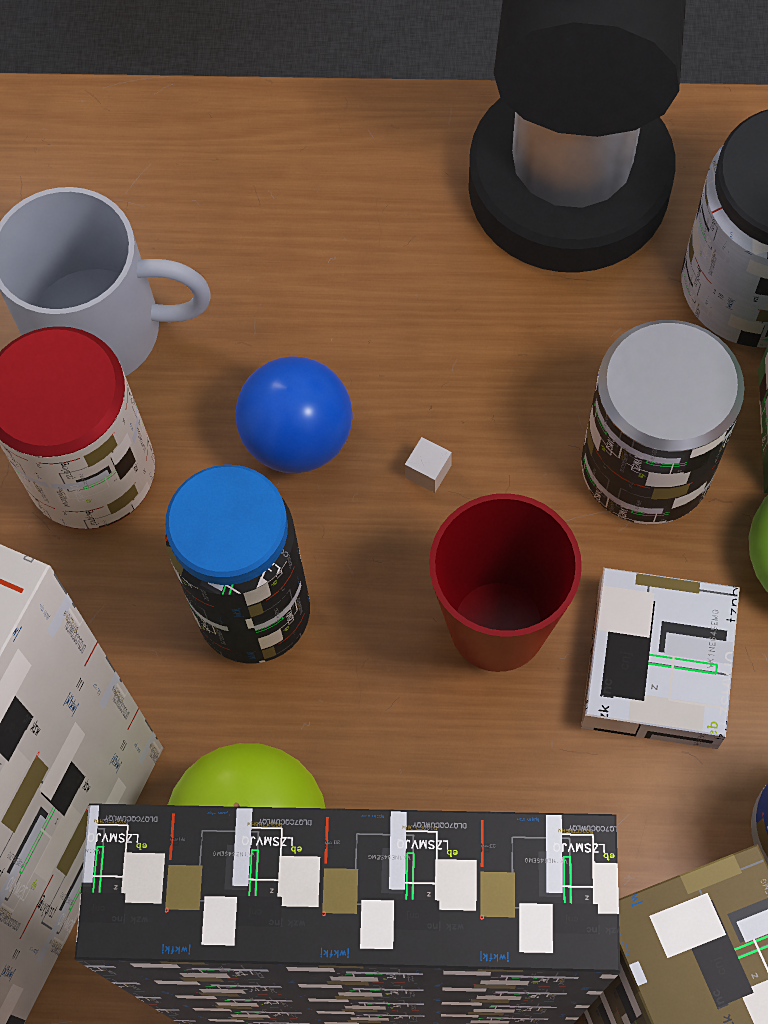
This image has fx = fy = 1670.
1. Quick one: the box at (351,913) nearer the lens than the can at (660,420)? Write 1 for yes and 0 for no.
1
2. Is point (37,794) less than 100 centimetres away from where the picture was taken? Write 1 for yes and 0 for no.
1
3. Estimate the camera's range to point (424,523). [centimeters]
Estimated at 93.9 centimetres.
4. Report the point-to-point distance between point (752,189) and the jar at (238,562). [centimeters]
That's roughly 33.6 centimetres.
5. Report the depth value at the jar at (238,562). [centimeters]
Close to 78.3 centimetres.
